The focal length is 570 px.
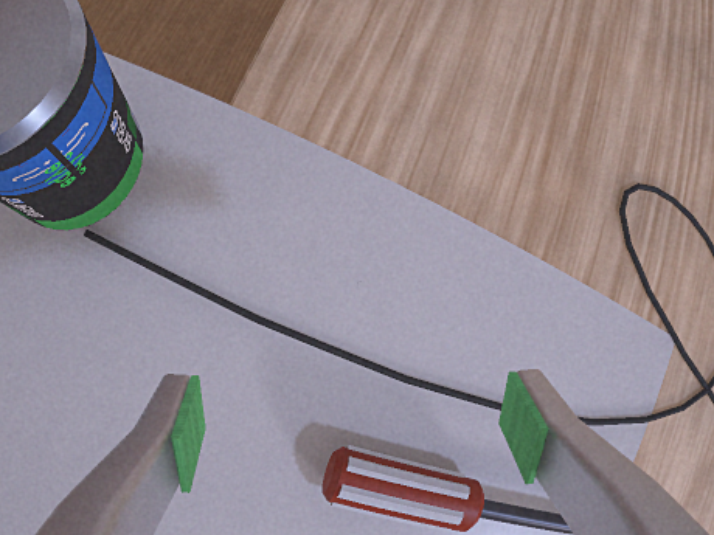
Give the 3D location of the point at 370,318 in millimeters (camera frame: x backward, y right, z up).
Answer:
(-267, 6, -24)

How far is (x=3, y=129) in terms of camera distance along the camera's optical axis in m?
0.146

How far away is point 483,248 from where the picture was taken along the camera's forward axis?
0.926 ft

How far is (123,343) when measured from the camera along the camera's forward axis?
0.809ft

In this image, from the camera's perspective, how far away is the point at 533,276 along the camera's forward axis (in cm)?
28.5

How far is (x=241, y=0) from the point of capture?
1179mm

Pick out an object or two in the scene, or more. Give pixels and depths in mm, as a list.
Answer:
- screwdriver (419, 493): 233 mm
- can (20, 101): 148 mm

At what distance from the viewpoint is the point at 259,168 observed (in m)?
0.270

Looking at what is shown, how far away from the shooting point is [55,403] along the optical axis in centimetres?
23.6

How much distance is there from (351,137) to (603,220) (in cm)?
14.5

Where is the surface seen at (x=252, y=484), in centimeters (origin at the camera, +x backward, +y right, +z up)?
(-24.7, -4.7, -10.0)

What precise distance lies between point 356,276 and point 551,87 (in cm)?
16.0

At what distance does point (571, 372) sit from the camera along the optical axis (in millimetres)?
281
